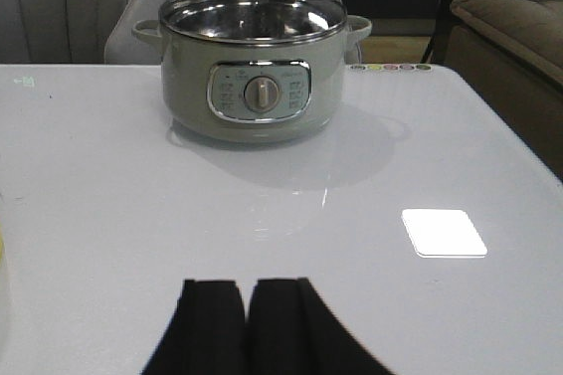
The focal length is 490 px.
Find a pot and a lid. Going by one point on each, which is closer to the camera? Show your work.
Pot: at (252, 51), depth ≈ 53.8 cm
Lid: at (255, 13), depth ≈ 60.6 cm
Compare the depths: 53.8 < 60.6
Closer to the camera: pot
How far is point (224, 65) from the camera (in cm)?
54.7
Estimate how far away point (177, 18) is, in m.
0.623
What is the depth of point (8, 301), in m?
0.413
